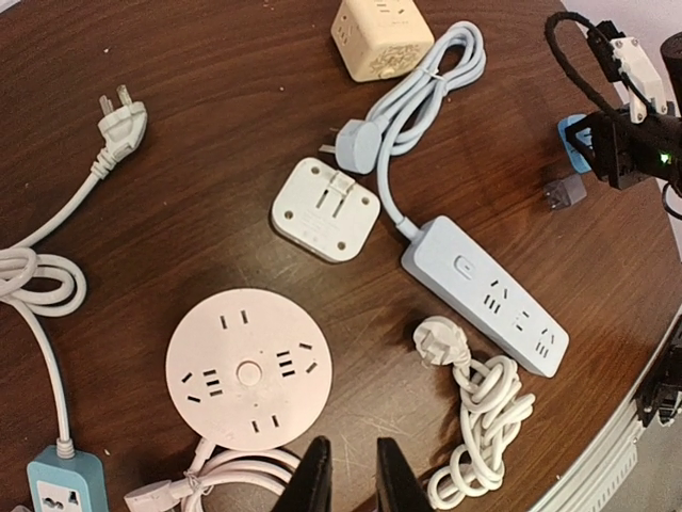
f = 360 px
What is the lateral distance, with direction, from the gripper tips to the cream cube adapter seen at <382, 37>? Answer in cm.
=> 1.9 right
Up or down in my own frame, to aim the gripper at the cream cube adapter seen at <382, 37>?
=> up
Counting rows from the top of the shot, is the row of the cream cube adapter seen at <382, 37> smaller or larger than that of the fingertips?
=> smaller
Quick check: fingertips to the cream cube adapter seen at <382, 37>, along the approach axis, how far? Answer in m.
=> 0.197
